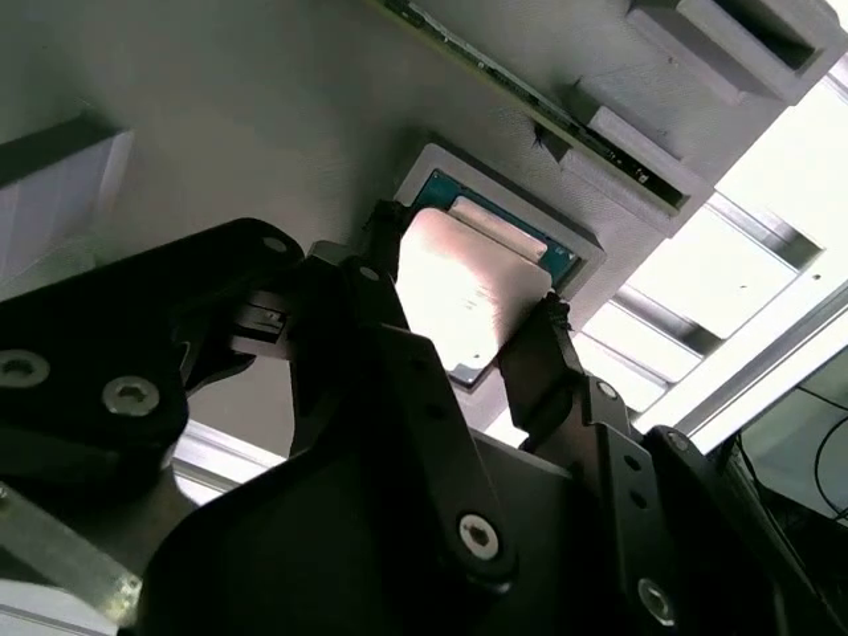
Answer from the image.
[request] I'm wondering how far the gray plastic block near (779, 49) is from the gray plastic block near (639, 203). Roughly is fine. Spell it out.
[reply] four centimetres
